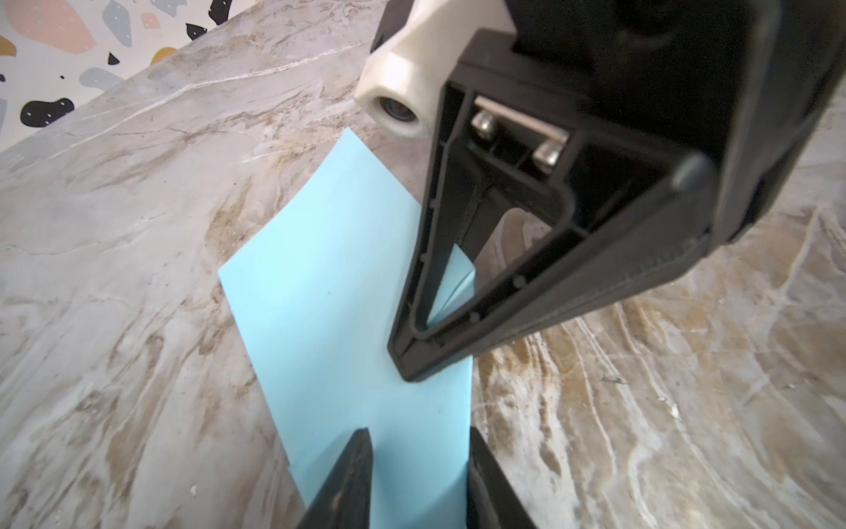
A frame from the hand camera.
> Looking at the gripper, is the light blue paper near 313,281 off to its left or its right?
left
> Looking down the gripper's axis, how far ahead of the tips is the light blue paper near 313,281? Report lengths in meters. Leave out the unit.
0.058
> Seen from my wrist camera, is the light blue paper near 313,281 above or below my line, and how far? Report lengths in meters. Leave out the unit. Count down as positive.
-0.026
